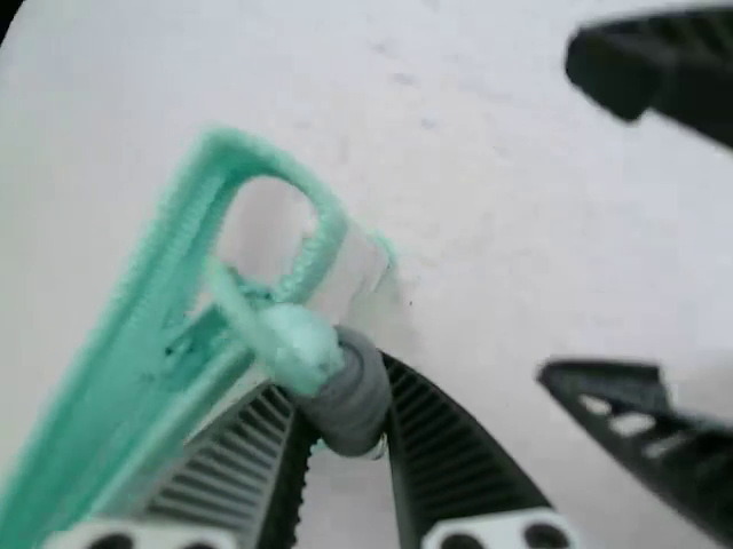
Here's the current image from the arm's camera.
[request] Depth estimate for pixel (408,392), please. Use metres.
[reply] 0.11 m
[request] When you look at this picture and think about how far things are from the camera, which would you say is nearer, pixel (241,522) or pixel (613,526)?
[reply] Pixel (241,522)
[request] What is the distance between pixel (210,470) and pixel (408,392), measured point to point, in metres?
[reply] 0.04 m
